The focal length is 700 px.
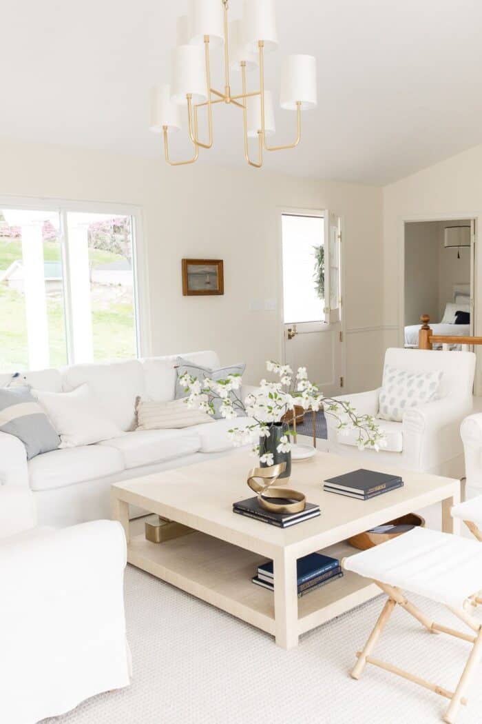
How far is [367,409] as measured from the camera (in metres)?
4.96

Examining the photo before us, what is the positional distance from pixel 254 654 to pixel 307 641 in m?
0.23

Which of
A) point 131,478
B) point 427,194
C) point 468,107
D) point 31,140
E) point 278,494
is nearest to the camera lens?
point 278,494

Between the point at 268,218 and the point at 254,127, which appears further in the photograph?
the point at 268,218

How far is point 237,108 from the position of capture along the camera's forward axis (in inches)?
215

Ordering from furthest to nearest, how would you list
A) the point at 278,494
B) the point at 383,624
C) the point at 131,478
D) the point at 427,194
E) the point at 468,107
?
the point at 427,194 > the point at 468,107 > the point at 131,478 > the point at 278,494 > the point at 383,624

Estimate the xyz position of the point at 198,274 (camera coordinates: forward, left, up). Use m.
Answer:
(6.36, 0.39, 0.79)

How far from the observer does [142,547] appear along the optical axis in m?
3.49

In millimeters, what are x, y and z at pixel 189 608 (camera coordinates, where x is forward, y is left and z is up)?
(3012, 221, -1061)

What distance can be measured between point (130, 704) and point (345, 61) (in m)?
4.39

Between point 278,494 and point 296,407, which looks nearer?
point 278,494

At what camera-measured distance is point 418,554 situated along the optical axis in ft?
8.04

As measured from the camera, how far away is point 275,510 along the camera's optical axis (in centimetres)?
287

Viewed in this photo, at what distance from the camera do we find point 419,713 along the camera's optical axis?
7.33 feet

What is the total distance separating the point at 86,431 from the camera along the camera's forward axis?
13.5 feet

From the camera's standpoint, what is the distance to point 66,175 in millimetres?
5406

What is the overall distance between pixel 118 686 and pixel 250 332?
4.78 meters

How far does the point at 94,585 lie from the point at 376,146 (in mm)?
5792

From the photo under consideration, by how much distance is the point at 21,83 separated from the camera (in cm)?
442

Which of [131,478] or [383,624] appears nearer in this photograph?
[383,624]

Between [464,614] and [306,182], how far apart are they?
573cm

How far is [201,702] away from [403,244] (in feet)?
22.2

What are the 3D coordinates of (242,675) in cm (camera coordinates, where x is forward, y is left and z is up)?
(248, 0, -111)
